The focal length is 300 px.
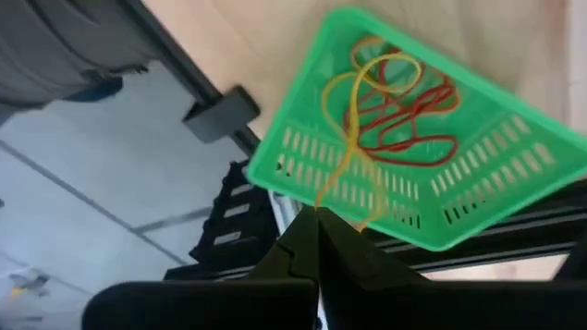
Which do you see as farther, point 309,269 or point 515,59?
point 515,59

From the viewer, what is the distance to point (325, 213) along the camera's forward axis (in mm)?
98

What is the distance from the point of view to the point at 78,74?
14.54 inches

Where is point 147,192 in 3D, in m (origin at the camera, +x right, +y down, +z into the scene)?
(-0.672, 0.128, 1.370)

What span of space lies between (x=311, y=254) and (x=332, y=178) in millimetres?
140

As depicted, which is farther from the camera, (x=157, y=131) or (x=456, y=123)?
(x=157, y=131)

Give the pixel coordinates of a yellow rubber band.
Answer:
[353, 138]

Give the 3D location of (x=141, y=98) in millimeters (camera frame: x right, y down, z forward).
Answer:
(-507, -223, 995)

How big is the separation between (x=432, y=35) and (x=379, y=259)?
15.3 centimetres

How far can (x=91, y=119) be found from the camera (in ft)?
3.60

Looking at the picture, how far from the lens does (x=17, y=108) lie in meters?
0.43

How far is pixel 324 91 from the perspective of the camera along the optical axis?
19.5 centimetres

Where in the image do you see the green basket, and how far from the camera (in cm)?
(311,156), 21.4 cm

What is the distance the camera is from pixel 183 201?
138.6 centimetres

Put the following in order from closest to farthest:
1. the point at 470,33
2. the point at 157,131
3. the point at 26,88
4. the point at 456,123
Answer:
the point at 470,33 < the point at 456,123 < the point at 26,88 < the point at 157,131

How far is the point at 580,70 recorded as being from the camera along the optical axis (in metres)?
0.17

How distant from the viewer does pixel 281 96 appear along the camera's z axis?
0.691 ft

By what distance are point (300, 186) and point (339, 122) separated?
56 millimetres

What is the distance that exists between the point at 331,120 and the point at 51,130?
1373 millimetres
